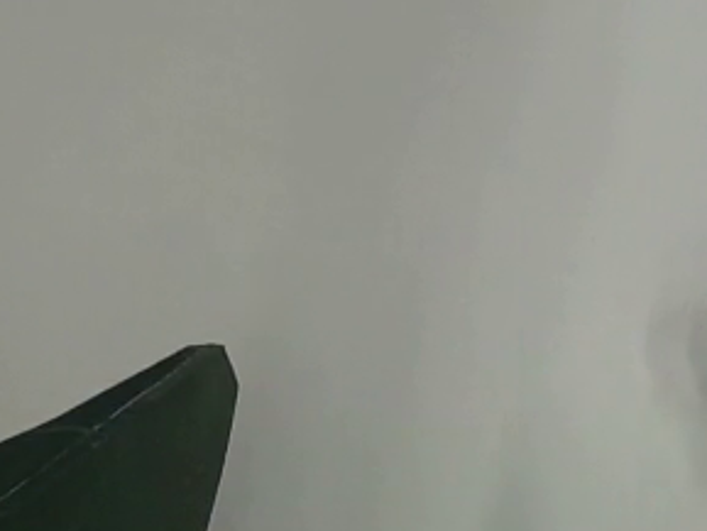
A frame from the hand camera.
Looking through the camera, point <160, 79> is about 0.432 meters away.
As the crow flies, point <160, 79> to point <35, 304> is 0.118 meters.
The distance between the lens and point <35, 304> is 0.371 meters.
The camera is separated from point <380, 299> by 0.383 meters.
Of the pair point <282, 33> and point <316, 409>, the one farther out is point <282, 33>.
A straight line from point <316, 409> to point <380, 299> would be 0.053 meters long.
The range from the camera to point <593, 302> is 0.390 meters.
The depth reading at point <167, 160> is 0.410 meters.
